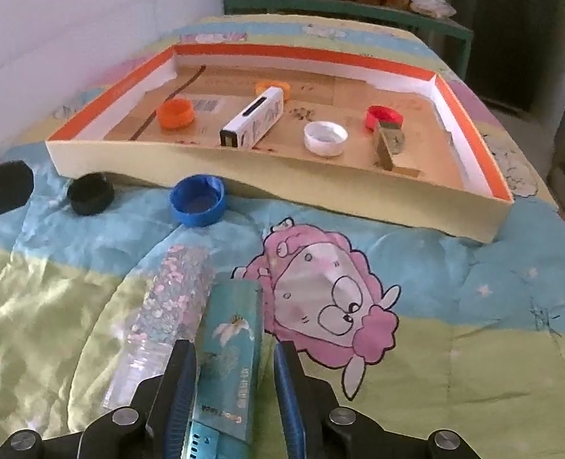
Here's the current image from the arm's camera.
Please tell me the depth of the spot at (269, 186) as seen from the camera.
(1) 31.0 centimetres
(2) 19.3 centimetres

2

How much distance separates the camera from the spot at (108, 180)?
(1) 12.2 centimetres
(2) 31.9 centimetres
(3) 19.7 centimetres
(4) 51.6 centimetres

3

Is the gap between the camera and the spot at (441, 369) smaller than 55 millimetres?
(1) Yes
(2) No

2

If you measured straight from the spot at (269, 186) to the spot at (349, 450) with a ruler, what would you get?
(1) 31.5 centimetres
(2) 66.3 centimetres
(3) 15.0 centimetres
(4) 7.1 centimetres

3

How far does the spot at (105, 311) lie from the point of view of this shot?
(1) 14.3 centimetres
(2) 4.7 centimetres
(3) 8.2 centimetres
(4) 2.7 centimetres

1

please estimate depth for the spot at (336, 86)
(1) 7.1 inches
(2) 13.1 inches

2

